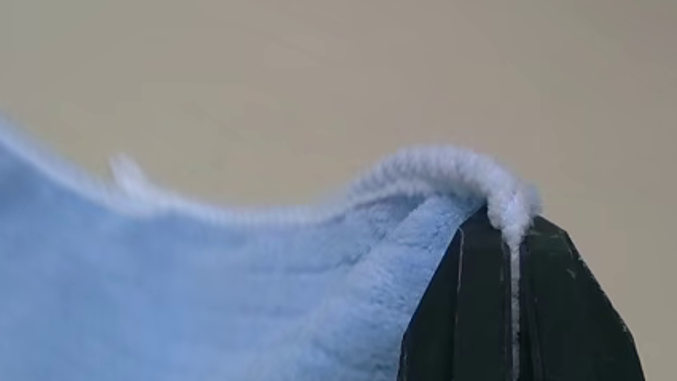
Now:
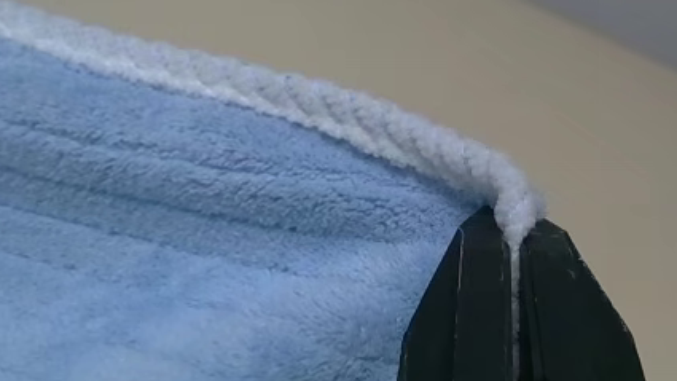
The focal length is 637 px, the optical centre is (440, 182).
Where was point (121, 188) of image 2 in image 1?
hidden
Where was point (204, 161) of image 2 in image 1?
hidden
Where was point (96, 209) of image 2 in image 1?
hidden
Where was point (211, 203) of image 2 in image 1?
hidden
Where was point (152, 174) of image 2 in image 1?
hidden
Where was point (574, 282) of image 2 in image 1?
on the gripper
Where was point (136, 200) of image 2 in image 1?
hidden
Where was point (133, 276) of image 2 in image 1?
hidden
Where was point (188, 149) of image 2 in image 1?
hidden
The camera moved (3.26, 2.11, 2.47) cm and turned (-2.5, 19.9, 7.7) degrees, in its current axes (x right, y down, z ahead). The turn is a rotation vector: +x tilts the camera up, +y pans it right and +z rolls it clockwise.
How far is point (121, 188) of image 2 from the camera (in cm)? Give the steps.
In image 1: hidden, so can't triangulate
Estimated depth ≈ 14.7 cm
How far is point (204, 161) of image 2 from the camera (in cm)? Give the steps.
In image 1: hidden, so can't triangulate
Estimated depth ≈ 14.4 cm
